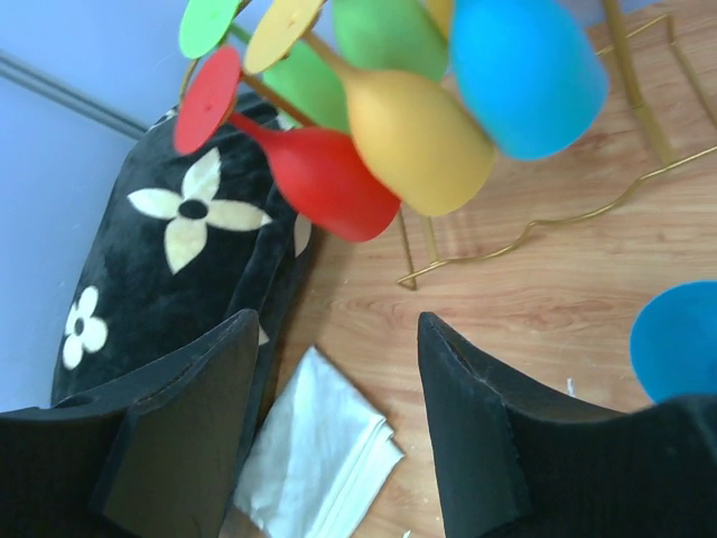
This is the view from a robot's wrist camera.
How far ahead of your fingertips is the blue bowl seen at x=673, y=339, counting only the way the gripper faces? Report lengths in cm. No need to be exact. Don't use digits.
six centimetres
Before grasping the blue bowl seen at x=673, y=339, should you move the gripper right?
yes
